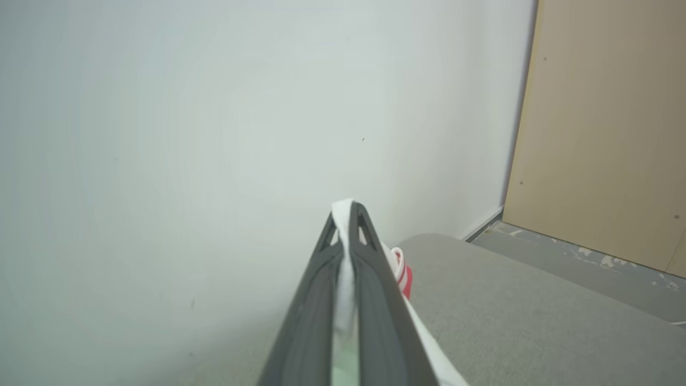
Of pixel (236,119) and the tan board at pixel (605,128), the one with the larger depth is the tan board at pixel (605,128).
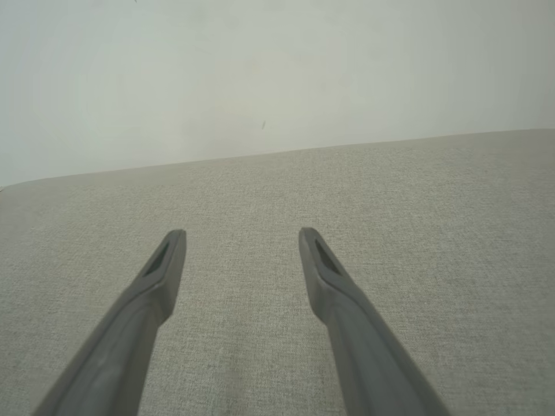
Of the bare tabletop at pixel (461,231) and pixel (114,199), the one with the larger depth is pixel (114,199).
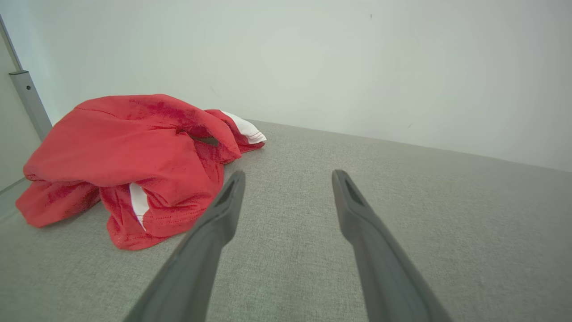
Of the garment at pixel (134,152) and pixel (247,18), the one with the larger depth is pixel (247,18).
